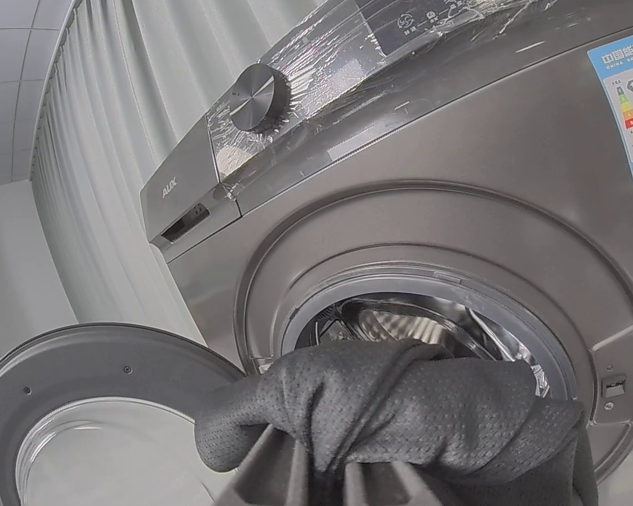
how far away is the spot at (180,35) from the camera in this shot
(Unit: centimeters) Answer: About 89.7 centimeters from the camera.
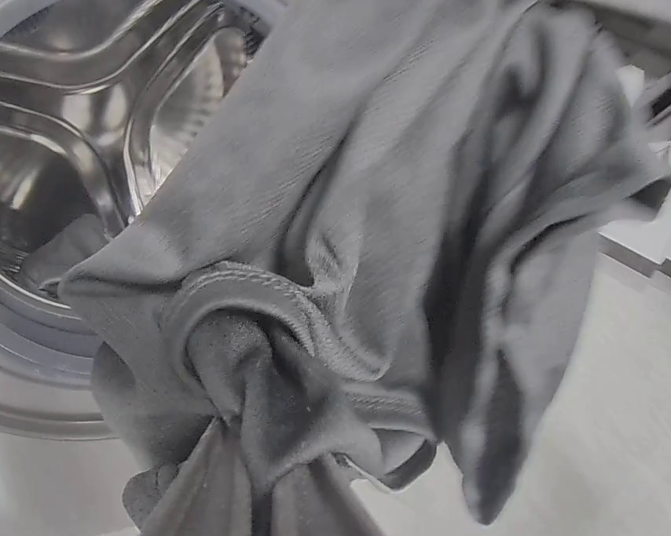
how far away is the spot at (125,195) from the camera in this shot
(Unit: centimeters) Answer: About 50.3 centimeters from the camera.
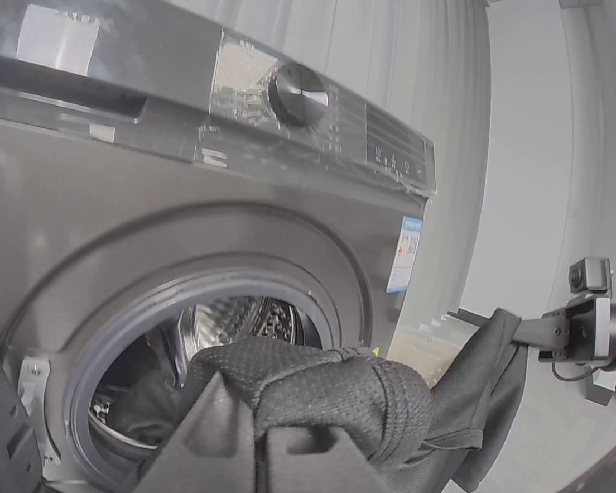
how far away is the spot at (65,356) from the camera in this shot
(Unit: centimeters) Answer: About 18.2 centimeters from the camera.
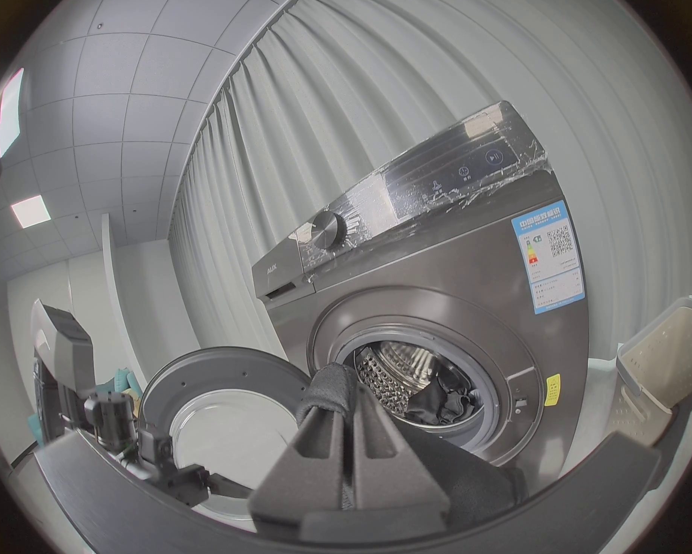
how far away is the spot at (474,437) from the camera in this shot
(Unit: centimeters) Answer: About 23.6 centimeters from the camera.
